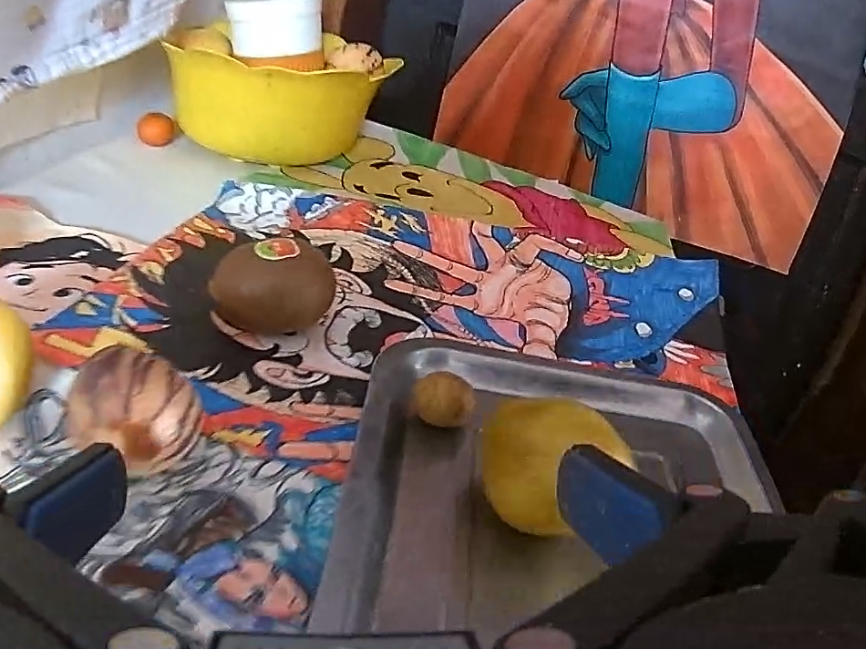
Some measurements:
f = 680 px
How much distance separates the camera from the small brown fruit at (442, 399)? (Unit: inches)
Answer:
12.0 in
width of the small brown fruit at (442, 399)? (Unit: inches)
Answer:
1.2 in
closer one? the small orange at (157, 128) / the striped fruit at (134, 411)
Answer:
the striped fruit
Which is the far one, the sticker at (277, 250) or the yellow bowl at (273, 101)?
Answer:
the yellow bowl
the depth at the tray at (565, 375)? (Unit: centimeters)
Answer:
34.8 cm
